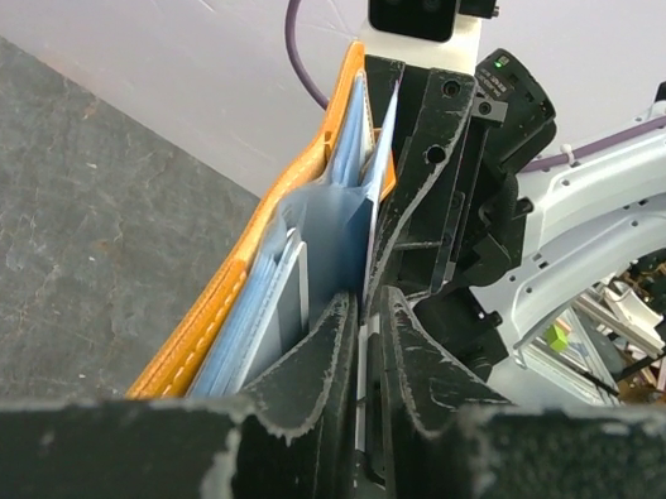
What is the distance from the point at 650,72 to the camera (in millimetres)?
684

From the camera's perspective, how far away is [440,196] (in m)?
0.241

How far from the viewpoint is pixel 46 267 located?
1.447 ft

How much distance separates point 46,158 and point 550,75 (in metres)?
0.600

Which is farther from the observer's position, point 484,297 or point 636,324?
point 636,324

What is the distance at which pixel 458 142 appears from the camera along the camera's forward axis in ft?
0.782

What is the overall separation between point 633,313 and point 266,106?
114.5 centimetres

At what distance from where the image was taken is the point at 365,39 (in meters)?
0.257

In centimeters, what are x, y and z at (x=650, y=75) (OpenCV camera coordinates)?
(42.3, -23.3, 68.5)

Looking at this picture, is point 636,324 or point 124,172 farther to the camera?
point 636,324

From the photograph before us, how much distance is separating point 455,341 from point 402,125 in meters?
0.277

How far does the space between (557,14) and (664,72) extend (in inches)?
6.73

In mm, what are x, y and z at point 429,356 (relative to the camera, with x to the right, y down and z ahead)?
(17, 19, 94)

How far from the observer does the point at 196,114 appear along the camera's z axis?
73.7cm

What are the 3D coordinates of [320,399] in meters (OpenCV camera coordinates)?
(-0.002, 0.021, 0.078)

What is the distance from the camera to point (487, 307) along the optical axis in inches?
18.44

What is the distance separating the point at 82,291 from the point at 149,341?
2.58 inches

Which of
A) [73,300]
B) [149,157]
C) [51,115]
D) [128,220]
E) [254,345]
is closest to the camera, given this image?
[254,345]

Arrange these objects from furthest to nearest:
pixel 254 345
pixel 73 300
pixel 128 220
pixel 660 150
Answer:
pixel 128 220, pixel 73 300, pixel 660 150, pixel 254 345

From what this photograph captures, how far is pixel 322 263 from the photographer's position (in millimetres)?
132

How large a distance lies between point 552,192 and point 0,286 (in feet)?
1.306

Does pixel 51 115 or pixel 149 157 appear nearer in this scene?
pixel 51 115

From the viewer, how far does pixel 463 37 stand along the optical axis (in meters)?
0.254
